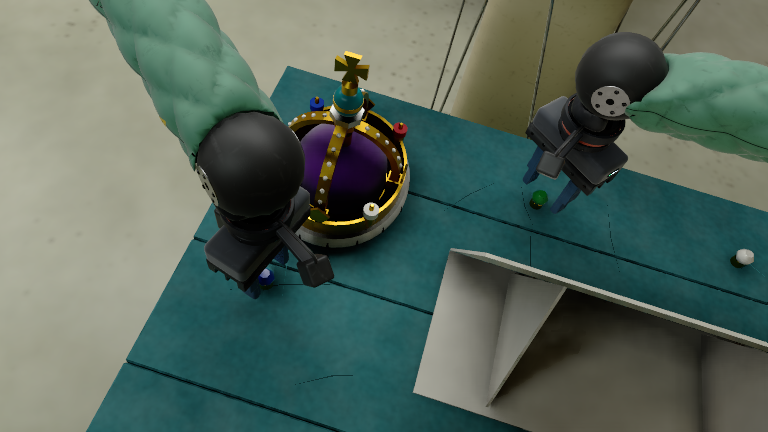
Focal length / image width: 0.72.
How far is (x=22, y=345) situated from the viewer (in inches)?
54.43

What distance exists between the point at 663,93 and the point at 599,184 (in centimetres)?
14.6

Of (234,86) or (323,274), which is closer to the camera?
(234,86)

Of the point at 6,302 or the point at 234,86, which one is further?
the point at 6,302

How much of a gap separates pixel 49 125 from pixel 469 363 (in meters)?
1.624

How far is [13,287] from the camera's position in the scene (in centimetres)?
145.4

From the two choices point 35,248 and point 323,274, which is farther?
point 35,248

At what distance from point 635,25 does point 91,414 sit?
2.404 meters

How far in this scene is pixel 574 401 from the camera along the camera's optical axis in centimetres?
64.4

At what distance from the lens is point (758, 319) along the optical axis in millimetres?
736

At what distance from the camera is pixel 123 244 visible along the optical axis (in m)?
1.554

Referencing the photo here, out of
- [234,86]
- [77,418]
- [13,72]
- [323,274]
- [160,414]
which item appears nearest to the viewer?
[234,86]

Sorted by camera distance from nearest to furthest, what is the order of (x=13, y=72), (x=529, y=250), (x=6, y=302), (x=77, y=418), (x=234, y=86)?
1. (x=234, y=86)
2. (x=529, y=250)
3. (x=77, y=418)
4. (x=6, y=302)
5. (x=13, y=72)

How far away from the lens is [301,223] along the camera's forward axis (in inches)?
23.44

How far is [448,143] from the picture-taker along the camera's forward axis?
2.703 ft

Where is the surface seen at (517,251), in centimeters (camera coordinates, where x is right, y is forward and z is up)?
(17.7, 74.3, -4.7)

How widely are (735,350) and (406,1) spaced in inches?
76.11

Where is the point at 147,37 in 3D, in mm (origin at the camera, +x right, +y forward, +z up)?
(-193, 456, 146)

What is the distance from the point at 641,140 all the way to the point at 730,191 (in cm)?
34.2

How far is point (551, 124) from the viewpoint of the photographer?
0.656m

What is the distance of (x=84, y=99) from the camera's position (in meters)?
1.794

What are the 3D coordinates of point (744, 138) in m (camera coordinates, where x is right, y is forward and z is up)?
(0.333, 0.517, 0.072)

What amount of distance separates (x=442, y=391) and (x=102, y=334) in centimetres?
111.6
